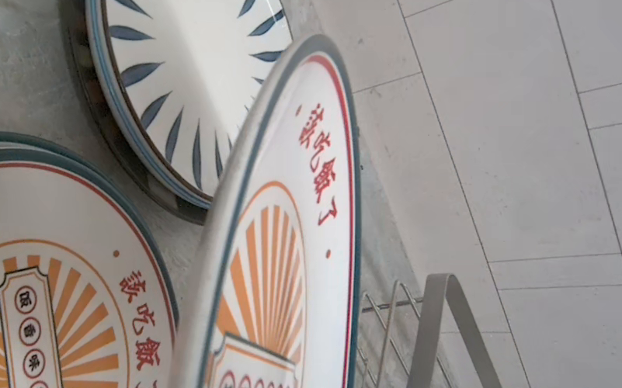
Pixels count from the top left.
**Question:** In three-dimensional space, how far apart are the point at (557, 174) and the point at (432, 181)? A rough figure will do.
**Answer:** 0.12m

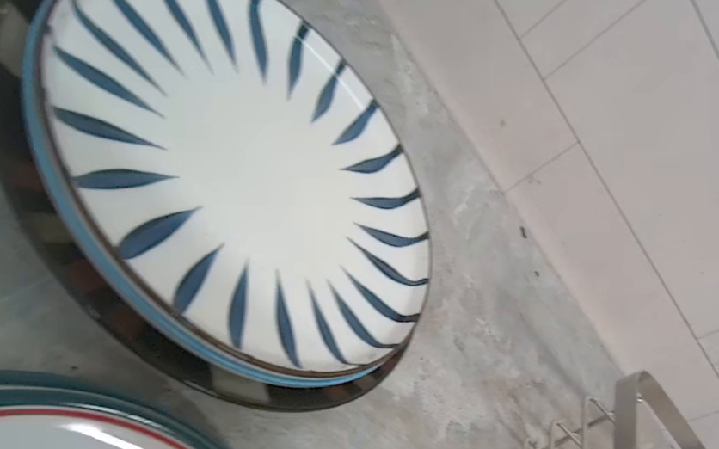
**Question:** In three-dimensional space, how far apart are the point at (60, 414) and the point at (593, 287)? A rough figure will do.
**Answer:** 0.53m

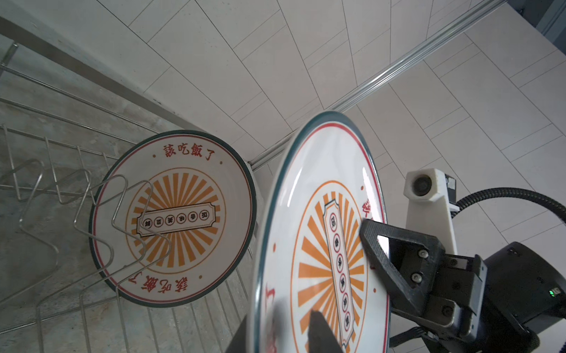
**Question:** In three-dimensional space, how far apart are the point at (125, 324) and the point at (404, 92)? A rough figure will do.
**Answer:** 0.88m

